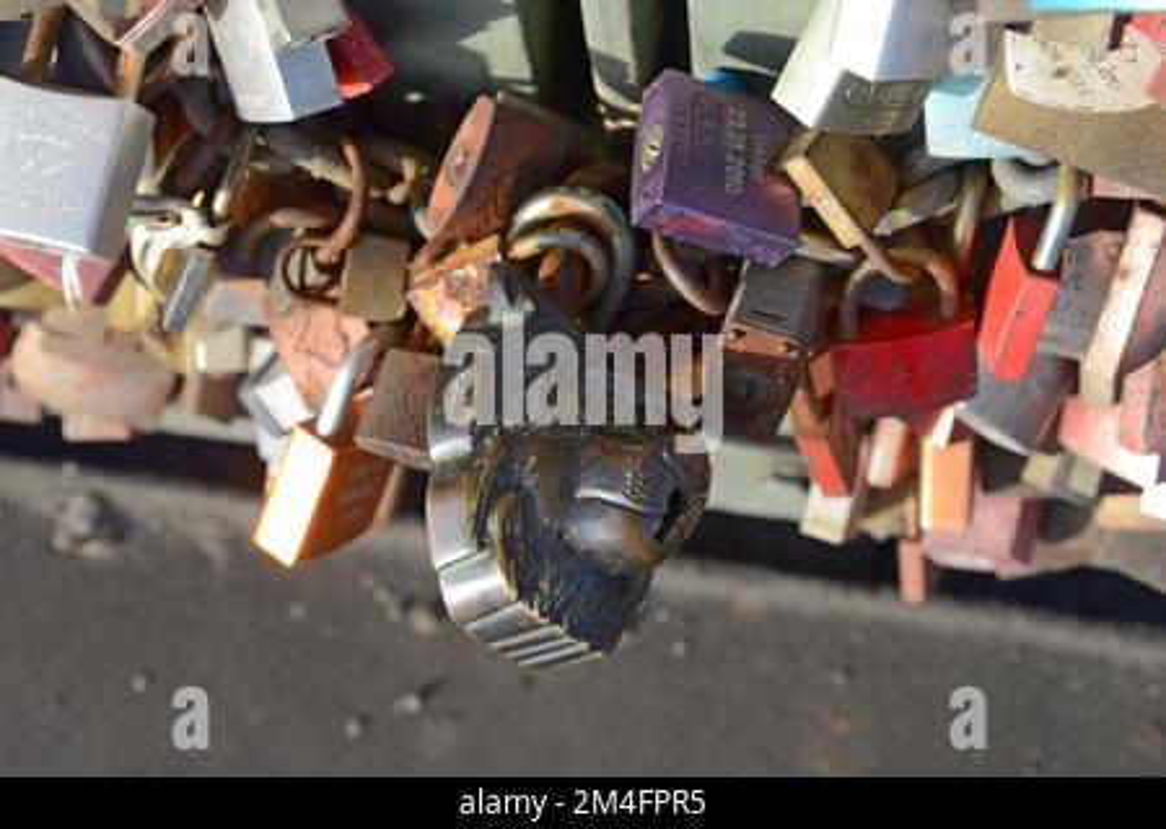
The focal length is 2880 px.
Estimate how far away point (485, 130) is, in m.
0.69
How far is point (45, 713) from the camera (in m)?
0.90
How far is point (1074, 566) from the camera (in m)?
0.83
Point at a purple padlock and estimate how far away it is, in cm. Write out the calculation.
Position in the image: (713, 169)
Edge pixels: (654, 84), (781, 260)
Size in the image = sqrt((781 - 654)**2 + (260 - 84)**2) = 217 px
Real size ~ 5.0 cm
Depth = focal length * real size / size in the image = 2880 * 5.0 / 217 = 66.4 cm
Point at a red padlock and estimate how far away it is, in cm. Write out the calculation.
Position in the image: (1027, 281)
Edge pixels: (996, 374), (1068, 167)
Size in the image = sqrt((1068 - 996)**2 + (374 - 167)**2) = 219 px
Real size ~ 5.2 cm
Depth = focal length * real size / size in the image = 2880 * 5.2 / 219 = 68.4 cm
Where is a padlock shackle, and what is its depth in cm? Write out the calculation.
Position in the image: (602, 224)
Edge pixels: (545, 190), (630, 286)
Size in the image = sqrt((630 - 545)**2 + (286 - 190)**2) = 128 px
Real size ~ 3.1 cm
Depth = focal length * real size / size in the image = 2880 * 3.1 / 128 = 69.8 cm
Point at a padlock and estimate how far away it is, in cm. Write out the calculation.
Position in the image: (550, 509)
Edge pixels: (498, 270), (581, 659)
Size in the image = sqrt((581 - 498)**2 + (659 - 270)**2) = 398 px
Real size ~ 8.9 cm
Depth = focal length * real size / size in the image = 2880 * 8.9 / 398 = 64.4 cm
